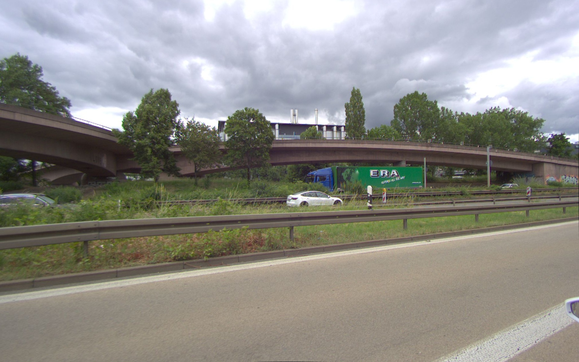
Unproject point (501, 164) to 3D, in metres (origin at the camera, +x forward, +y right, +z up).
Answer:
(57.87, 40.81, 3.53)

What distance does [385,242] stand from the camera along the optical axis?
745cm

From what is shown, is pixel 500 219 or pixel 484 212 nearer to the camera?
pixel 500 219

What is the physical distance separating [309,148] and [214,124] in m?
16.7

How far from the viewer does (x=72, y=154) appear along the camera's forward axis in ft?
125

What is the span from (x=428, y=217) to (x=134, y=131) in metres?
36.0

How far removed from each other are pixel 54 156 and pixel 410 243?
142ft

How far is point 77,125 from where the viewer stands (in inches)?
1297

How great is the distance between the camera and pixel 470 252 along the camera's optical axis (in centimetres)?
654

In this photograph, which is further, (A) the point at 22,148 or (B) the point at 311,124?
(B) the point at 311,124

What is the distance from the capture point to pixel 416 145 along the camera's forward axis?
49.4 meters

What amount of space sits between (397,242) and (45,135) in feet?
133

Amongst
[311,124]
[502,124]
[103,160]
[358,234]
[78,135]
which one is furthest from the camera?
[502,124]

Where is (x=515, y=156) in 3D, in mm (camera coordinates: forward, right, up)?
(56399, 42518, 4954)

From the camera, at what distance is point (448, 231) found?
30.1 feet

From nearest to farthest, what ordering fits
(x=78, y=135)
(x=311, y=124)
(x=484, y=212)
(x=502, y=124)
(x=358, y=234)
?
(x=358, y=234) < (x=484, y=212) < (x=78, y=135) < (x=311, y=124) < (x=502, y=124)

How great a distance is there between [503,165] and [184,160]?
6243 cm

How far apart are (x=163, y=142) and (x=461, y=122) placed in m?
63.5

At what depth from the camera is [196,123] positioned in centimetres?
4200

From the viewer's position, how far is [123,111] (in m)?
37.7

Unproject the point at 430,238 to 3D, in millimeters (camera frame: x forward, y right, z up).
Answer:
(8142, 3813, -1466)

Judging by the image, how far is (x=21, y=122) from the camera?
92.3 feet

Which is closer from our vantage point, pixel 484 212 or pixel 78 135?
pixel 484 212
